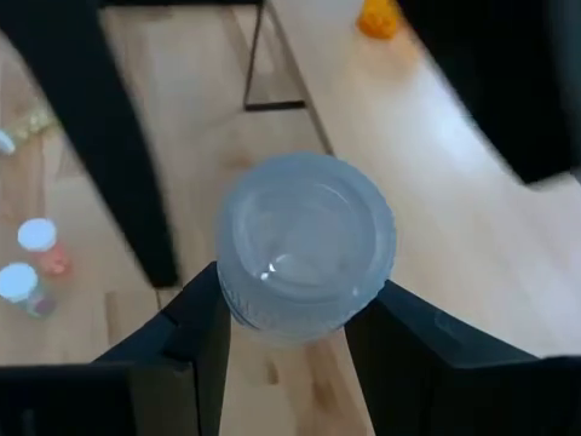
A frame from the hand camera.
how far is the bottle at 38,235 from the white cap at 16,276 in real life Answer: 0.034 meters
